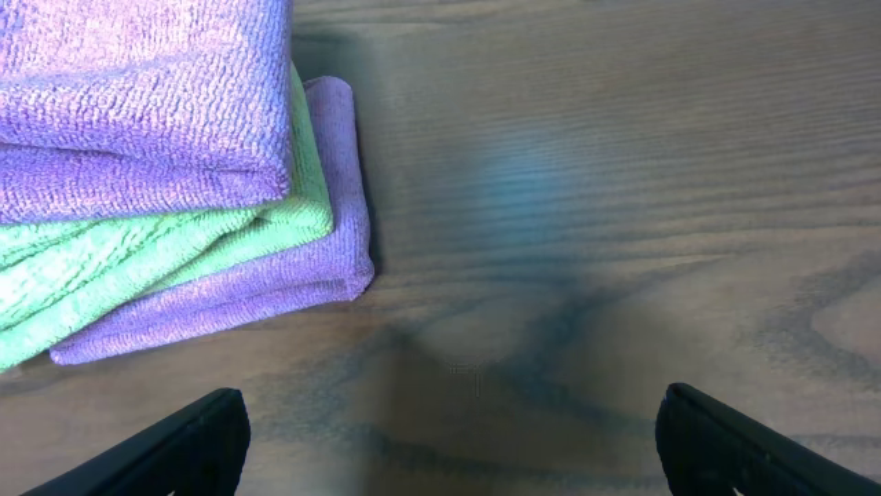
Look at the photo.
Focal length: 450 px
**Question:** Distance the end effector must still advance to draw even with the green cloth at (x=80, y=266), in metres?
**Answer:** Ignoring sideways offset, the green cloth at (x=80, y=266) is ahead of the fingertips along the approach axis by 0.066 m.

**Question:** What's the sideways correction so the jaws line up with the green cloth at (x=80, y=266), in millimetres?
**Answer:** The sideways correction needed to align the end effector with the green cloth at (x=80, y=266) is 128 mm left.

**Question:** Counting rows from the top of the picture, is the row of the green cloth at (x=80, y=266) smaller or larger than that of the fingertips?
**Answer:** The row number is smaller for the green cloth at (x=80, y=266).

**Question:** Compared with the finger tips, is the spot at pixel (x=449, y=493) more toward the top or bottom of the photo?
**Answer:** The spot at pixel (x=449, y=493) is closer to the bottom edge than the finger tips.

